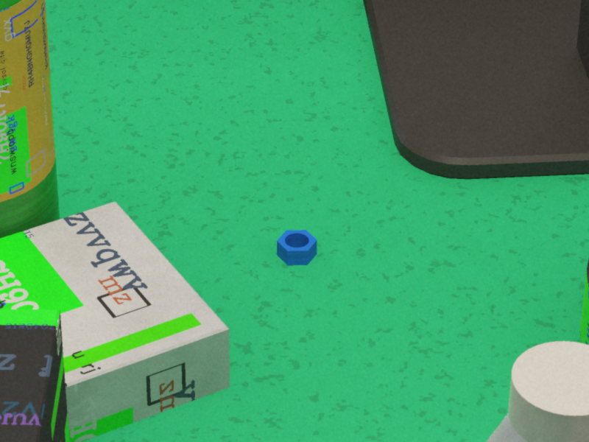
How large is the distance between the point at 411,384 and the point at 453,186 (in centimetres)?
11.9

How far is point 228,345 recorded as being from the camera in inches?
28.54

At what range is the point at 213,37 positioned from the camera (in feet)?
3.025

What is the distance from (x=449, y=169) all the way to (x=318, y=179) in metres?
0.051

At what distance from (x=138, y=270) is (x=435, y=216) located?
0.131 m

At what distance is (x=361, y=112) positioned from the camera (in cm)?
87.6

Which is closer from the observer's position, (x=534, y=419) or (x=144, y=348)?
(x=534, y=419)

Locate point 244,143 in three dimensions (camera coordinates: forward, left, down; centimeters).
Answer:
(85.7, 2.0, -3.1)

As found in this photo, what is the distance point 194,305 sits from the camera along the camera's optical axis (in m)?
0.730

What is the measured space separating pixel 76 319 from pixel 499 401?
0.145m

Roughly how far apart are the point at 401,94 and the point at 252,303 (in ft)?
0.447

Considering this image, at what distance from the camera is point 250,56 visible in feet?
2.986

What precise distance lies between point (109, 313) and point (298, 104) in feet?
0.604

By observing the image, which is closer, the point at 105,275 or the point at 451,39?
the point at 105,275

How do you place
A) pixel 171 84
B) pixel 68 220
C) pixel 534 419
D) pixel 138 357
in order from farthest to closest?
pixel 171 84
pixel 68 220
pixel 138 357
pixel 534 419

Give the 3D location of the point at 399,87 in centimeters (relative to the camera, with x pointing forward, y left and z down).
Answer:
(87.3, -4.2, -5.4)

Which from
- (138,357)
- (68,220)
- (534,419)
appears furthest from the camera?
(68,220)

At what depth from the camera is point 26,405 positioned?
0.627m

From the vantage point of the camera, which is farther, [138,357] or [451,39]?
[451,39]

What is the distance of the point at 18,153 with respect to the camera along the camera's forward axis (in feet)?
2.456

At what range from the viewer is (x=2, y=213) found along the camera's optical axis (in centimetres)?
75.8

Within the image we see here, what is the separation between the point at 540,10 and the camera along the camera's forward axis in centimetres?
92.3

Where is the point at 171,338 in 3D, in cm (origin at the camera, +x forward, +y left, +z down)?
(71.5, 4.1, 3.9)
